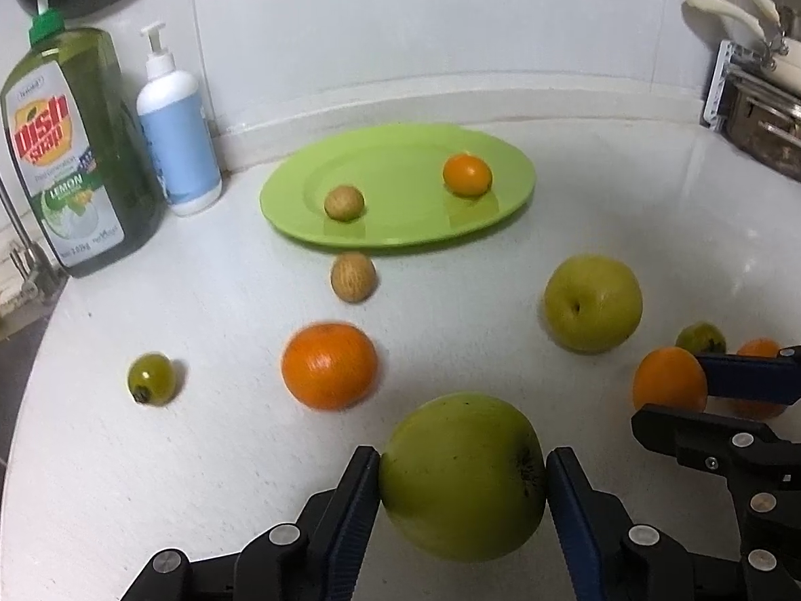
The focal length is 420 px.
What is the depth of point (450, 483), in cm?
9.4
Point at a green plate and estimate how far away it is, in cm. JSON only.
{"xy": [401, 228], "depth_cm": 26.7}
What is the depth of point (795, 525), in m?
0.07
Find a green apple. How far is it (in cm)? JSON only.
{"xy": [462, 473], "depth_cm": 9.5}
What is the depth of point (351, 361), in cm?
16.7
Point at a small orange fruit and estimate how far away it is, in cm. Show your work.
Position in the image: (466, 175)
Edge pixels: (442, 172), (493, 180)
Size in pixels = √((493 − 442)² + (180 − 172)²) = 52 px
Real size ≈ 3.8 cm
Distance from the camera = focal length × real size / size in pixels = 420 × 3.8 / 52 = 30.7 cm
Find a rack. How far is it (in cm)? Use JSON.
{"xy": [719, 84], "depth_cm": 47.8}
